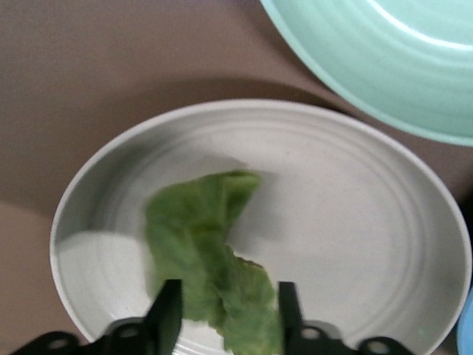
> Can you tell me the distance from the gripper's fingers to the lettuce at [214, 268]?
I'd put it at 2.0 centimetres.
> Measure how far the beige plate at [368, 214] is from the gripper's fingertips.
About 7.7 centimetres.
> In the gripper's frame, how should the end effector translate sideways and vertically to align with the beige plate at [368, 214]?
You'd move 6.4 centimetres to the right and 4.0 centimetres up.
